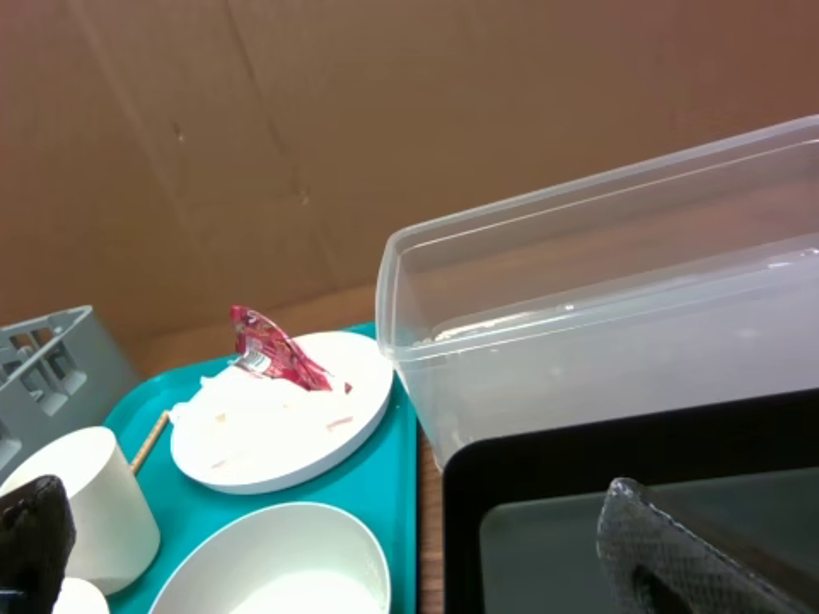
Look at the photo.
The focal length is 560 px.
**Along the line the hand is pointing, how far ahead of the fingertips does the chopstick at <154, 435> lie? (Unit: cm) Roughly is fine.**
32 centimetres.

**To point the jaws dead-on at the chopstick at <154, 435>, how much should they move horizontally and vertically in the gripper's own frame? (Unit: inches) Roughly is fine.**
6 inches left, 9 inches down.

